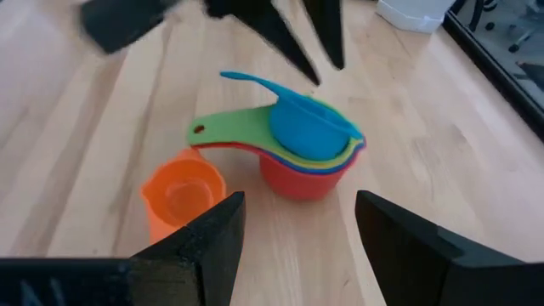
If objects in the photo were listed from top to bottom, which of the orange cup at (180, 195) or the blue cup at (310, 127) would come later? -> The orange cup.
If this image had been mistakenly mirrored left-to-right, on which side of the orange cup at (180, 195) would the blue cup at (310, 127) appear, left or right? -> Left.
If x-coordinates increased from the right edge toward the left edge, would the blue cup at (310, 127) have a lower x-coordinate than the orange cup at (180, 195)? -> Yes.
